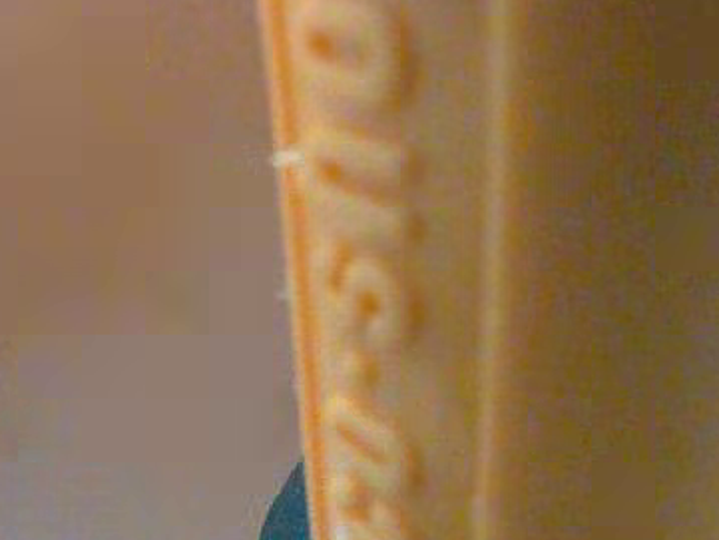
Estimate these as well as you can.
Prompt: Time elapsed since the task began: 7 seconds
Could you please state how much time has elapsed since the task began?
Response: The elapsed time is 7 seconds.

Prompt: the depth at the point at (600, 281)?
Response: 0.049 metres

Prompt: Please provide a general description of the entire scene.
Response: The photograph is a blurred close-up dominated by an orange-tan object with raised characters running along a narrow strip near its edge. To the left is an indistinct, brownish-grey background. A small part of a dark teal object is visible at the bottom.

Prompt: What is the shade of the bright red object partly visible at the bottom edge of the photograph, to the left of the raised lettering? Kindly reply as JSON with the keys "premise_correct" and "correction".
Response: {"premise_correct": false, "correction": "The object partly visible there is dark teal, not bright red."}

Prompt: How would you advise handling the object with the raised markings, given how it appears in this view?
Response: It would be prudent to move back for a clearer view of its shape before attempting to grasp it gently.

